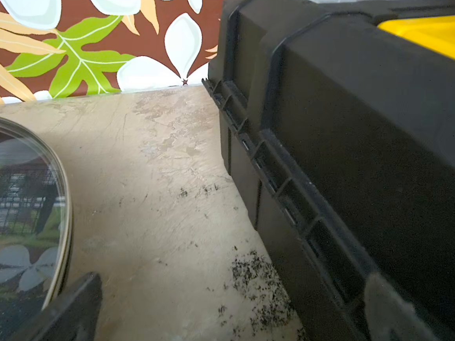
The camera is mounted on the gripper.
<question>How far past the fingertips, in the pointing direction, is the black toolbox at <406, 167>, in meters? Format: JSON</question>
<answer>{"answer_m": 0.013}</answer>
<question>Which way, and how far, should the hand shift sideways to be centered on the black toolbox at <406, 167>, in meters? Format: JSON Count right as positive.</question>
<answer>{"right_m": 0.058}</answer>
